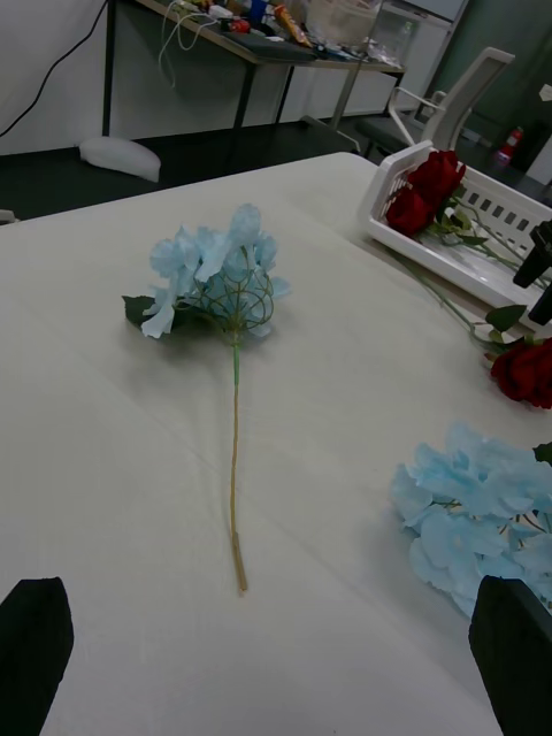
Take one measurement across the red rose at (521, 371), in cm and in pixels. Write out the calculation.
True size ≈ 6.8 cm
Endpoints: (521, 343), (521, 400)
Apparent size = 400 - 343 = 57 px
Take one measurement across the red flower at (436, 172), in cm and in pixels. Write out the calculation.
True size ≈ 6.5 cm
Endpoints: (426, 162), (453, 190)
Apparent size = sqrt((453 - 426)^2 + (190 - 162)^2) = 39 px
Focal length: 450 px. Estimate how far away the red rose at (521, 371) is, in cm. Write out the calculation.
Depth = focal length * true size / apparent size = 450 * 6.8 / 57 = 53.7 cm
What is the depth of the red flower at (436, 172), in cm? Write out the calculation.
Depth = focal length * true size / apparent size = 450 * 6.5 / 39 = 75.0 cm
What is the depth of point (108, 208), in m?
0.566
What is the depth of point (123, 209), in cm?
57.5
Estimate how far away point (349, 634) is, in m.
0.290
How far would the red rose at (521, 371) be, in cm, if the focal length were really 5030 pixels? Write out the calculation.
Depth = focal length * true size / apparent size = 5030 * 6.8 / 57 = 600.1 cm
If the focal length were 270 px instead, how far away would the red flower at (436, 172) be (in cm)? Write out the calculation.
Depth = focal length * true size / apparent size = 270 * 6.5 / 39 = 45.0 cm
